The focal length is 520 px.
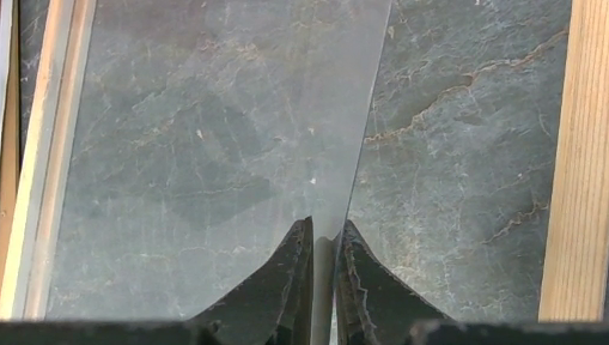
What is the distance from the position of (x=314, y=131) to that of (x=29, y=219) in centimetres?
21.3

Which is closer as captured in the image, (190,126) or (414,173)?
(414,173)

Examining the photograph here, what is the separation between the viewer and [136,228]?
0.306m

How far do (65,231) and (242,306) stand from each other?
0.975 ft

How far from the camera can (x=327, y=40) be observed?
24.9 cm

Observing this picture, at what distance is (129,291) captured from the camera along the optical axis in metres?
0.303

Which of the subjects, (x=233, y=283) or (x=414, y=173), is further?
(x=233, y=283)

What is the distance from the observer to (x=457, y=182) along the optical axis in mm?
207

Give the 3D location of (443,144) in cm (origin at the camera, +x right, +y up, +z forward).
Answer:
(5.8, 1.2, 21.2)

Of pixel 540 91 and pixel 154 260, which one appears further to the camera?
pixel 154 260

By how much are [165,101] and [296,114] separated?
0.094m

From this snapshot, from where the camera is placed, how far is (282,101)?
0.259 metres

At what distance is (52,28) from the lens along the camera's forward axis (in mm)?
347

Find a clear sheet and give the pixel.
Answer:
(220, 62)

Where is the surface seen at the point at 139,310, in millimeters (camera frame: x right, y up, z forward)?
(-93, -78, 298)

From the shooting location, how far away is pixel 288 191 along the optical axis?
251mm

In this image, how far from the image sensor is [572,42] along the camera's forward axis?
18.2 cm

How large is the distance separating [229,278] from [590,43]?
19.2cm
